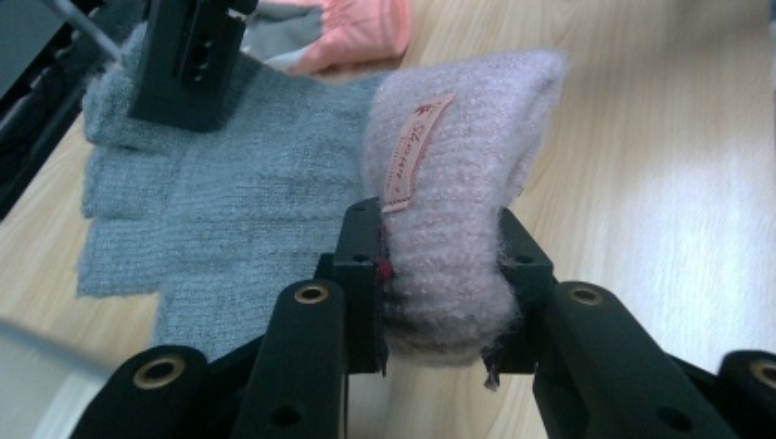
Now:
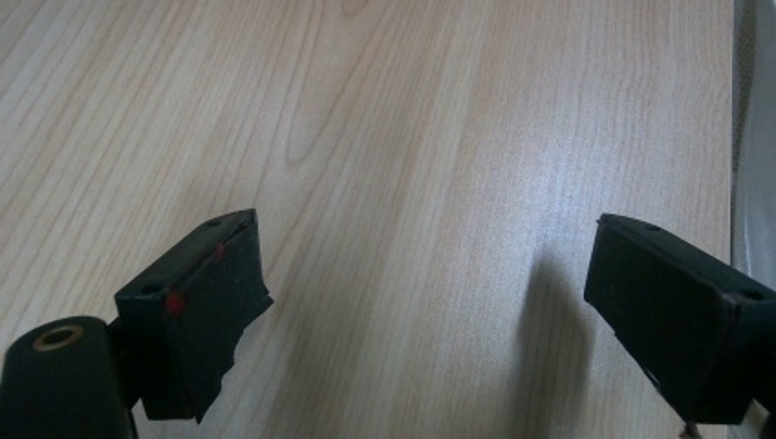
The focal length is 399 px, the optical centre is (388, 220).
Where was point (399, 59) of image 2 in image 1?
[561, 212]
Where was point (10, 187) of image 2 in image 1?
hidden
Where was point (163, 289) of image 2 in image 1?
on the gripper
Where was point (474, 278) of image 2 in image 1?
hidden
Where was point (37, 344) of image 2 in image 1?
on the gripper
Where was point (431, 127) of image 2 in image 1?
[585, 251]
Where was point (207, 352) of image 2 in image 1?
on the gripper
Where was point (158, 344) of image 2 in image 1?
on the gripper
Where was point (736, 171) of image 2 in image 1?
out of view
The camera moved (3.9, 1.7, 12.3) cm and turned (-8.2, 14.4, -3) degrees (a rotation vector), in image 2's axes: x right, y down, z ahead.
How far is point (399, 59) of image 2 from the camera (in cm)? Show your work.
In image 1: (561, 212)
Lens distortion: small
Corrected for the turn = (561, 212) rotated by (8.2, -14.4, 3) degrees = (454, 163)
Disparity in y = 163 - 59 = 104 px
Pixels from centre = 163 - 220 = -57 px
Depth = (focal length × move down - pixels from centre × move ahead) / disparity = (399 × 1.7 - (-57) × 12.3) / 104 = (678.3 - (-701.1)) / 104 = 1379.4 / 104 = 13.3 cm
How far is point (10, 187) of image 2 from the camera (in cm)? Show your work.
In image 1: hidden, so can't triangulate
Estimated depth ≈ 12.0 cm
